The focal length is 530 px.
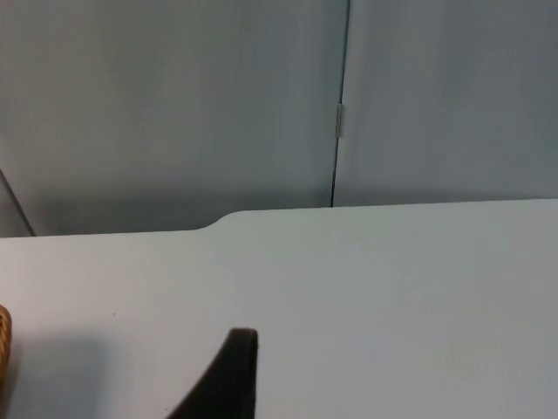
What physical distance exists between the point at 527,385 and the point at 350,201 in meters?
0.296

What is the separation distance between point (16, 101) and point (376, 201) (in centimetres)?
43.8

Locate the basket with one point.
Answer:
(4,344)

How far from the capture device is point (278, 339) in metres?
0.542

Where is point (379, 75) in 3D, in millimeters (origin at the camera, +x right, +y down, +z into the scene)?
(105, -154, 553)

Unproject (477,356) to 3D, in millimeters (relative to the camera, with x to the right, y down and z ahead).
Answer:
(195, 129, 524)

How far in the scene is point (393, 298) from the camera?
0.574 m

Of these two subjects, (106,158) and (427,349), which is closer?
(427,349)

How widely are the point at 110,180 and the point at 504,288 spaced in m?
0.478

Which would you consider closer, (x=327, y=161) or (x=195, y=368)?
(x=195, y=368)

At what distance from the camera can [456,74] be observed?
1.810ft

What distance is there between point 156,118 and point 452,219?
373mm

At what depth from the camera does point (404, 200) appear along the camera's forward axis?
0.690 m

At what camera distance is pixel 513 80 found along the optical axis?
55.6 centimetres

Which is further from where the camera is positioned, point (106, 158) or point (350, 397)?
point (106, 158)

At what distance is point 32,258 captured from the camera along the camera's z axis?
0.625m

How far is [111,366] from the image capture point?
52.5 centimetres

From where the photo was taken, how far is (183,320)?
1.836 feet
